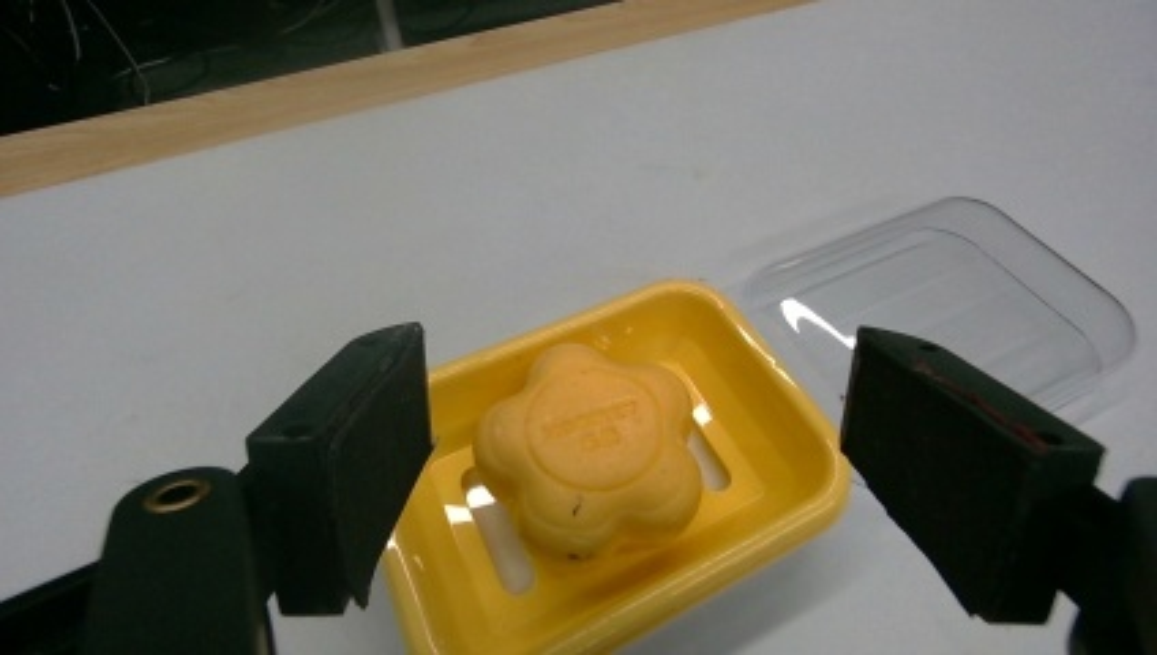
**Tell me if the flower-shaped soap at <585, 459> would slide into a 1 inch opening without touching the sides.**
No.

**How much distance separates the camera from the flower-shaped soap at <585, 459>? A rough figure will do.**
6 inches.

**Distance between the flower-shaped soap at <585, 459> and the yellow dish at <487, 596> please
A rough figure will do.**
2 inches.

